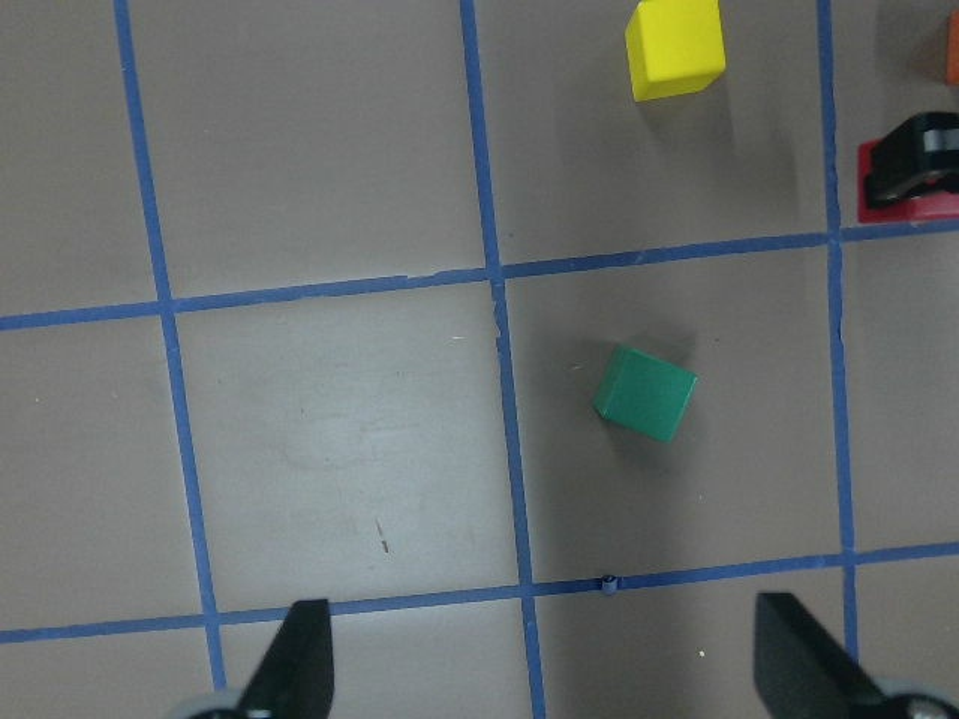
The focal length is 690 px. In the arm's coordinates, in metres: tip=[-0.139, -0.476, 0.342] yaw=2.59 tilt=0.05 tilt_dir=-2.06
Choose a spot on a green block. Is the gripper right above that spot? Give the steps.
Green block: at (645, 393)
Where the gripper would land: (506, 412)
Gap right in the image ≈ 0.089 m
Gap up in the image ≈ 0.017 m
Image right, in the arm's axes = (cos(yaw), sin(yaw)) = (cos(2.59), sin(2.59)) = (-0.852, 0.524)
Image up, in the arm's axes = (-sin(yaw), cos(yaw)) = (-0.524, -0.852)
Move = gap right · image right + gap up · image up = 0.089 · (-0.852, 0.524) + 0.017 · (-0.524, -0.852) = (-0.085, 0.032) m
New position = tip + move = (-0.139, -0.476) + (-0.085, 0.032) = (-0.224, -0.444) m
Length of the move = √((-0.085)² + 0.032²) = 0.091 m
Lined up (within 0.02 m)? 0.091 ≥ 0.02, so no
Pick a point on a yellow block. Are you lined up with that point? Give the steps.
Yellow block: at (675, 36)
Where the gripper would land: (506, 412)
Gap right in the image ≈ 0.108 m
Gap up in the image ≈ 0.240 m
Image right, in the arm's axes = (cos(yaw), sin(yaw)) = (cos(2.59), sin(2.59)) = (-0.852, 0.524)
Image up, in the arm's axes = (-sin(yaw), cos(yaw)) = (-0.524, -0.852)
Move = gap right · image right + gap up · image up = 0.108 · (-0.852, 0.524) + 0.240 · (-0.524, -0.852) = (-0.218, -0.148) m
New position = tip + move = (-0.139, -0.476) + (-0.218, -0.148) = (-0.357, -0.624) m
Length of the move = √((-0.218)² + (-0.148)²) = 0.263 m
Lined up (within 0.02 m)? 0.263 ≥ 0.02, so no
